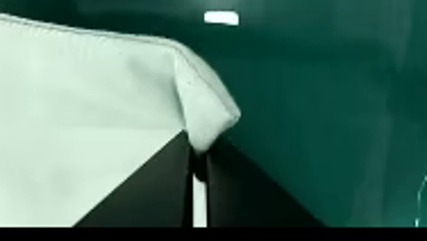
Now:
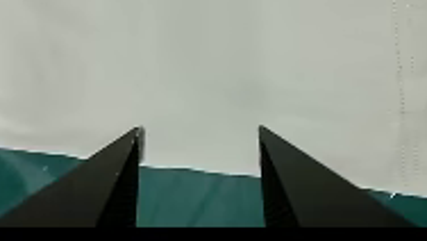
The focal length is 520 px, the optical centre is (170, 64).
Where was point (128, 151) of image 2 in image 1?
on the gripper
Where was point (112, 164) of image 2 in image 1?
on the gripper
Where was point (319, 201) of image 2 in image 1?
on the gripper
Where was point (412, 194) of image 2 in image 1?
out of view
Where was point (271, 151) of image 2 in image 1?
on the gripper
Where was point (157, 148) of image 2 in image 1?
out of view
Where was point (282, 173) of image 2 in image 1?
on the gripper
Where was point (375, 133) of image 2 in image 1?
out of view
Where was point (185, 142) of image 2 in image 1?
out of view
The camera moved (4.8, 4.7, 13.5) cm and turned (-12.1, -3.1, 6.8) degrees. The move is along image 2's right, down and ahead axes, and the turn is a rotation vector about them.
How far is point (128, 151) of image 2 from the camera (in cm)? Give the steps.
Match in image 1: it moves with the camera, so can't triangulate
Depth by eye ≈ 14.5 cm
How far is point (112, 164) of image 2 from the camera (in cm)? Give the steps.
Match in image 1: it moves with the camera, so can't triangulate
Depth by eye ≈ 13.5 cm
